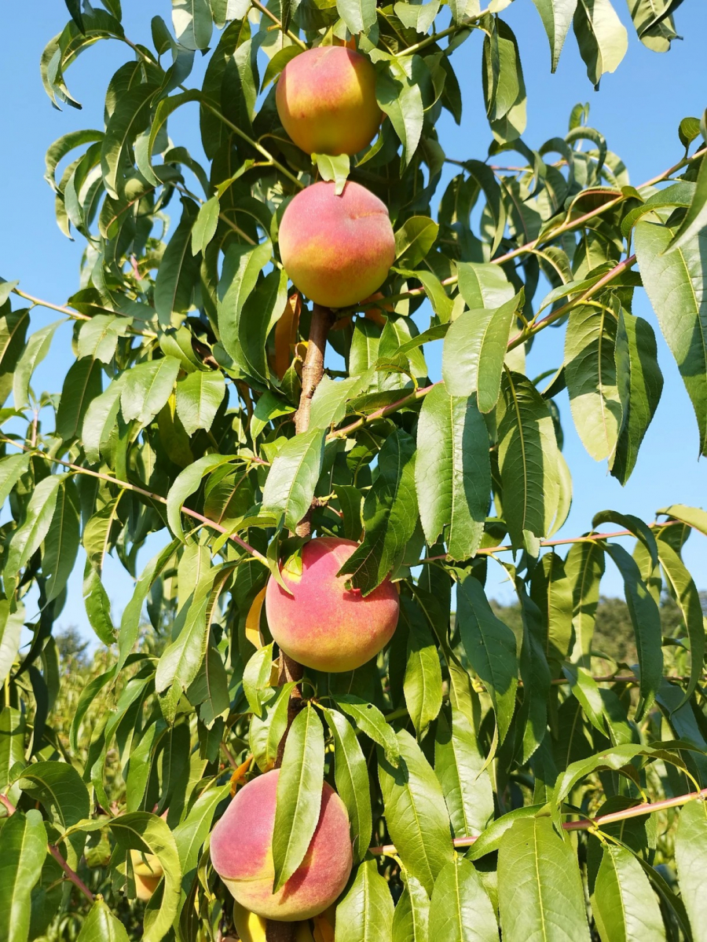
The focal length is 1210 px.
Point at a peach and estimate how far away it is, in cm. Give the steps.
Location: (256, 853)
Endpoints: (218, 821), (343, 887)
Size in pixels = sqrt((343 - 218)^2 + (887 - 821)^2) = 141 px
Real size: about 7.6 cm
Distance from the camera = focal length * real size / size in pixels = 1210 * 7.6 / 141 = 65.2 cm
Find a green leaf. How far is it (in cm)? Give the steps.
Location: (298, 793)
Endpoints: (276, 891), (310, 705)
Size in pixels = sqrt((310 - 276)^2 + (891 - 705)^2) = 189 px
Real size: about 9.9 cm
Distance from the camera = focal length * real size / size in pixels = 1210 * 9.9 / 189 = 63.4 cm
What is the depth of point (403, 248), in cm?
77.0
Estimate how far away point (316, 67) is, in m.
0.738
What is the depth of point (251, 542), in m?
0.741
